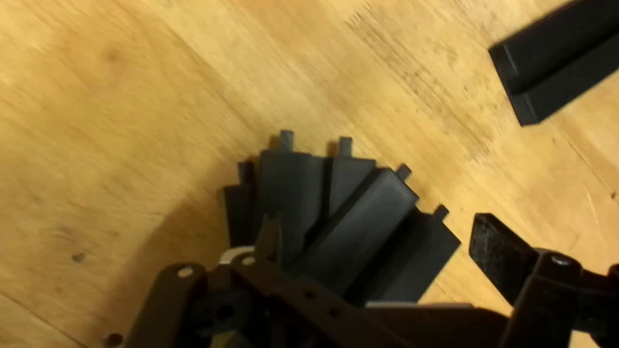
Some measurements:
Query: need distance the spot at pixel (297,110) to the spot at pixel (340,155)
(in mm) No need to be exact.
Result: Roughly 41 mm
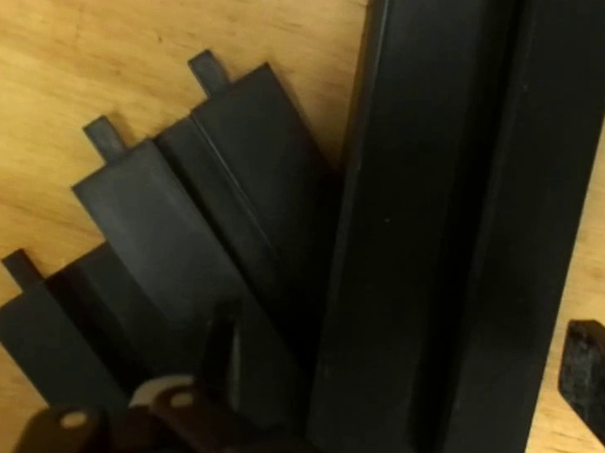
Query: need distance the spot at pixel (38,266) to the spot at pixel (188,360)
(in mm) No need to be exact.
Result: Roughly 60 mm
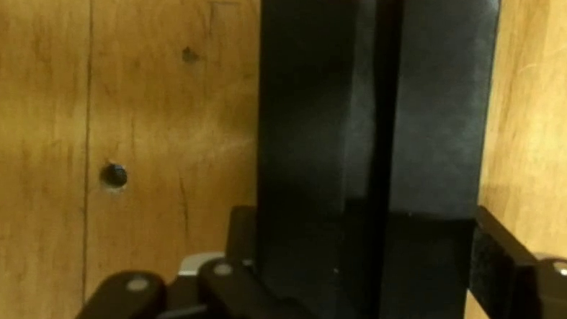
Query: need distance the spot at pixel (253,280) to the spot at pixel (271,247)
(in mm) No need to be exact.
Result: Roughly 30 mm
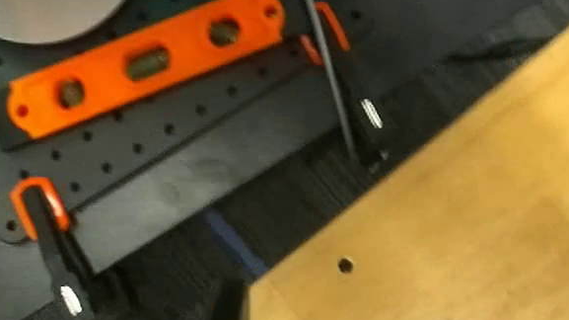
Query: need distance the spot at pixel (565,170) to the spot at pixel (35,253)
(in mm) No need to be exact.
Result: Roughly 354 mm
